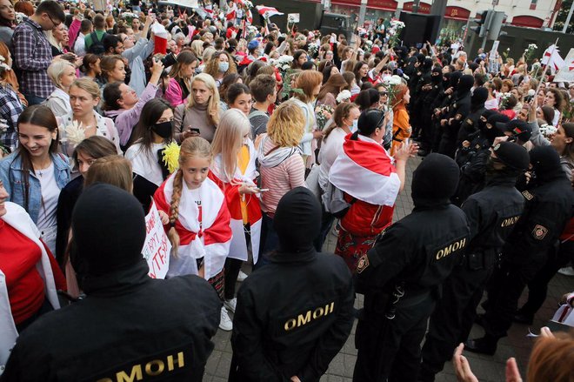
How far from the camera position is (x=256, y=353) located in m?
2.00

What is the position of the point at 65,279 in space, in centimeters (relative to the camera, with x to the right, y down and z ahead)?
(-149, 60, 252)

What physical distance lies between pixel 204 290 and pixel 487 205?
2.52 meters

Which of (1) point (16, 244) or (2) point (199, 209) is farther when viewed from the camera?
(2) point (199, 209)

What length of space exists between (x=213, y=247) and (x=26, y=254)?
129 cm

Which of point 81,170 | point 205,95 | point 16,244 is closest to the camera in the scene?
point 16,244

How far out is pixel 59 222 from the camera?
2.84 metres

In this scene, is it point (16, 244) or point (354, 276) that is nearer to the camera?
point (16, 244)

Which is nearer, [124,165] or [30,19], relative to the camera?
[124,165]

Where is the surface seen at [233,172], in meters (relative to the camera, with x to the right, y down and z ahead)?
(-0.50, -0.17, 3.53)

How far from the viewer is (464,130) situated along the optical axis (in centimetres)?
689

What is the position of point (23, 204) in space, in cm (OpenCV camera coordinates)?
(-190, 9, 270)

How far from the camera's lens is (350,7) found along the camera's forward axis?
4800 cm

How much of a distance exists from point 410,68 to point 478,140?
24.6 ft

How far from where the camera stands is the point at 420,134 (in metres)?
11.1

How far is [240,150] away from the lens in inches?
142

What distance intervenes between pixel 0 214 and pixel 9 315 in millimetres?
581

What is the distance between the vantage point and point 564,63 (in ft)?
28.2

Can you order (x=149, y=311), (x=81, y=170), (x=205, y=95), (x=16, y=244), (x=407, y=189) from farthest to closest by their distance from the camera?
1. (x=407, y=189)
2. (x=205, y=95)
3. (x=81, y=170)
4. (x=16, y=244)
5. (x=149, y=311)

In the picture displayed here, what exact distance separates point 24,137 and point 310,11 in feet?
77.0

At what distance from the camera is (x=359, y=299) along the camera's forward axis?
455cm

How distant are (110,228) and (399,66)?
51.2 ft

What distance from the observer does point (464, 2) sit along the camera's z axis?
4553 cm
